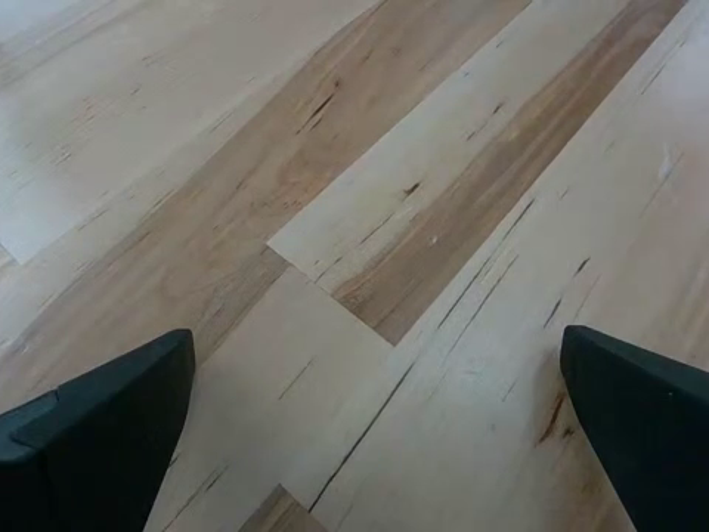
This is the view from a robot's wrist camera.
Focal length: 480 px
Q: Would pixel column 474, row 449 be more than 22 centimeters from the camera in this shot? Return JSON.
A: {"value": false}
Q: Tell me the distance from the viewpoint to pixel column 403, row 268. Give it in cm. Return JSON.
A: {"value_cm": 12.8}
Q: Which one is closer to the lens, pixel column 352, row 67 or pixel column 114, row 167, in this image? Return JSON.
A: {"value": "pixel column 114, row 167"}
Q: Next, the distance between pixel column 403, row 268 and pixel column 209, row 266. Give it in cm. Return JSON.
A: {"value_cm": 5.2}
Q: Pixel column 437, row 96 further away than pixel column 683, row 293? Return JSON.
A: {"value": true}
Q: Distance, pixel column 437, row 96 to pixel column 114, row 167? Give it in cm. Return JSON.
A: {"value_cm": 10.5}
